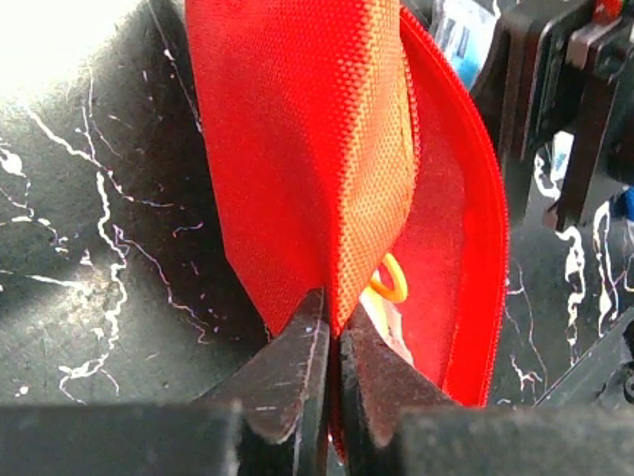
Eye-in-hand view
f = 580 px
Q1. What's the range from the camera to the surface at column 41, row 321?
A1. about 0.212 metres

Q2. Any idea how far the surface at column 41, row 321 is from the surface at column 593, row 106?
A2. about 0.205 metres

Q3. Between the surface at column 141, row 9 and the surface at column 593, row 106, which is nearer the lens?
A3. the surface at column 593, row 106

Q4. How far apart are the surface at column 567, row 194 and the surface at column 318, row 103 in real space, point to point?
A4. about 0.137 metres

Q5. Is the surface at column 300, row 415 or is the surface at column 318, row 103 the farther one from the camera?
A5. the surface at column 318, row 103

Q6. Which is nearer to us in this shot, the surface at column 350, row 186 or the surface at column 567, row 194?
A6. the surface at column 350, row 186

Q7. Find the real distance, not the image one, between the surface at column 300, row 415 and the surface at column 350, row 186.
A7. about 0.052 metres

